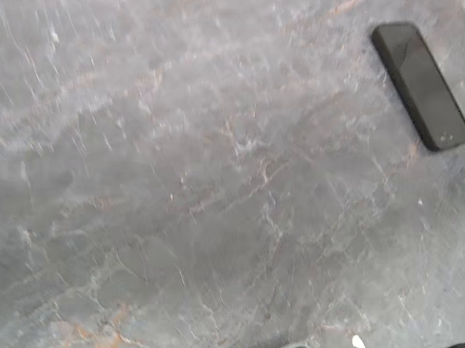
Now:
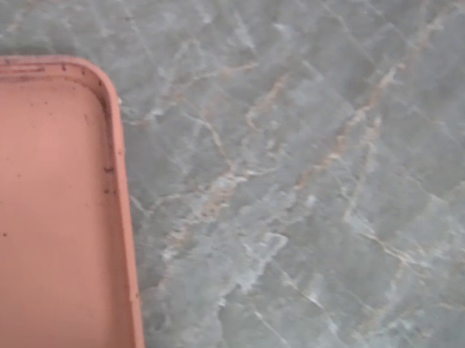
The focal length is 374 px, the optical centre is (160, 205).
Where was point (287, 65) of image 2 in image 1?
[126, 48]
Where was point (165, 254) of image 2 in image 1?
[62, 88]
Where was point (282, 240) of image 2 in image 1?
[110, 101]
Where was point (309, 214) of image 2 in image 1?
[123, 96]
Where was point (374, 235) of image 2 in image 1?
[149, 113]
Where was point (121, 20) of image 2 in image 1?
[65, 15]
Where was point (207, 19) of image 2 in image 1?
[98, 25]
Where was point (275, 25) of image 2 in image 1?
[124, 35]
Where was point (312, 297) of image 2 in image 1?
[117, 123]
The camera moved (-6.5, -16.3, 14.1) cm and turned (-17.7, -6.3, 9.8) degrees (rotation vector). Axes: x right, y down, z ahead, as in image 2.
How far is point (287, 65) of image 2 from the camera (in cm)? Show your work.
In image 1: (126, 48)
Lens distortion: small, but non-square pixels can throw off triangulation
Depth by eye: about 11.9 cm
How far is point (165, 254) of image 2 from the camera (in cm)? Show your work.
In image 1: (62, 88)
Lens distortion: small, but non-square pixels can throw off triangulation
Depth by eye: about 10.6 cm
